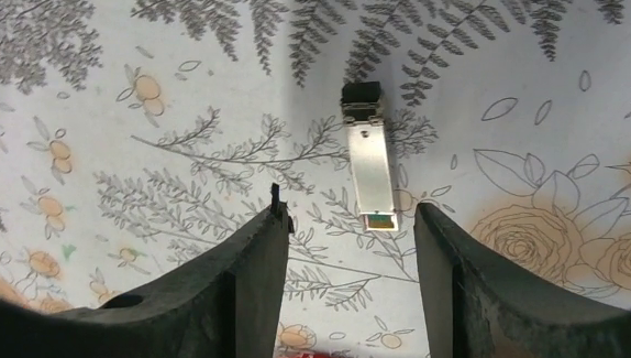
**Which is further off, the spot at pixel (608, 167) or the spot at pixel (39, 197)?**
The spot at pixel (39, 197).

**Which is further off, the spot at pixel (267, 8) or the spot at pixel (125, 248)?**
The spot at pixel (125, 248).

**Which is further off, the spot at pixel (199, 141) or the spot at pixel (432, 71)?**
The spot at pixel (199, 141).

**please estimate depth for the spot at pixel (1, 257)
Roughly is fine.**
0.27 meters.

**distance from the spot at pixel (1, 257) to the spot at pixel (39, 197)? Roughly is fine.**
0.06 meters.

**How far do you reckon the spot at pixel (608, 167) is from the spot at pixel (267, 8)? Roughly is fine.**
0.12 meters.

